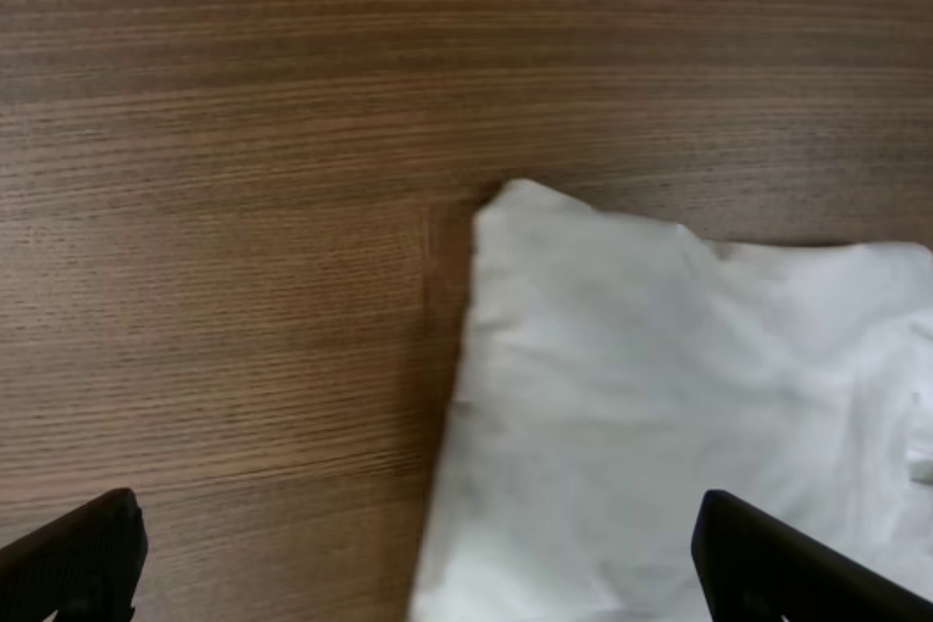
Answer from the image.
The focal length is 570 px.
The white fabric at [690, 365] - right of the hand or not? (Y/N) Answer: Y
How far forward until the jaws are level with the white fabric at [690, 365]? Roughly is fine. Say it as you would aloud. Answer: fourteen centimetres
